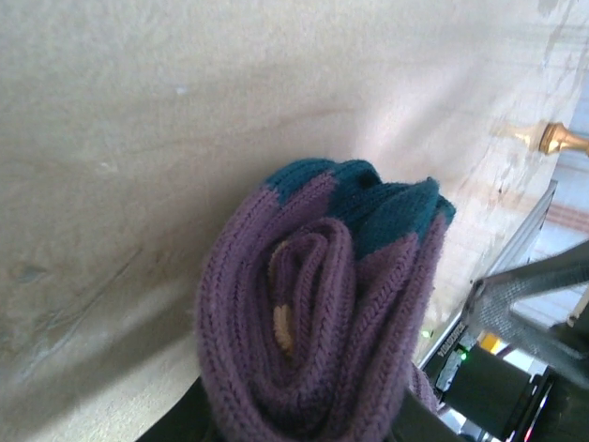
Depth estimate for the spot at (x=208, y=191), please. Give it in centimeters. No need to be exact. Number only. 8
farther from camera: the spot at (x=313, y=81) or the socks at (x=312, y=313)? spot at (x=313, y=81)
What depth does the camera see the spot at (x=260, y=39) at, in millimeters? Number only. 79
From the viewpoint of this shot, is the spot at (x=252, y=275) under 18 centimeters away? yes
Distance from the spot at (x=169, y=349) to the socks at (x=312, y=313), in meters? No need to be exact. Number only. 0.04
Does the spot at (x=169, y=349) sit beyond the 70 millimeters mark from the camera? yes
